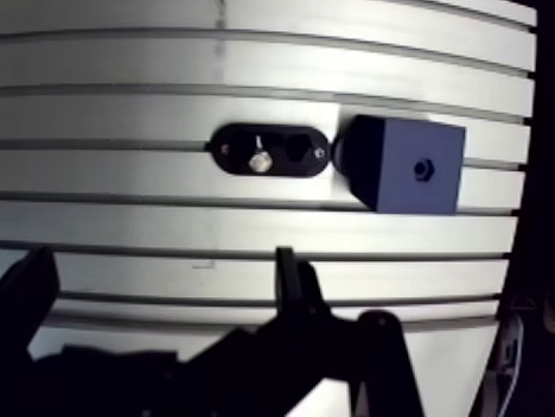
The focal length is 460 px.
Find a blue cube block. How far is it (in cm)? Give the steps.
Pixel: (400, 156)
Edge pixels: (394, 213), (402, 120)
Size in the image = √((402 − 394)² + (213 − 120)²) = 93 px
Actual size ≈ 7.3 cm
Depth = focal length × actual size ÷ size in the image = 460 × 7.3 ÷ 93 = 36.1 cm
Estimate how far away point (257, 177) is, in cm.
40.7
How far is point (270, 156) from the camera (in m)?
0.382
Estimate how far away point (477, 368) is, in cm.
46.9
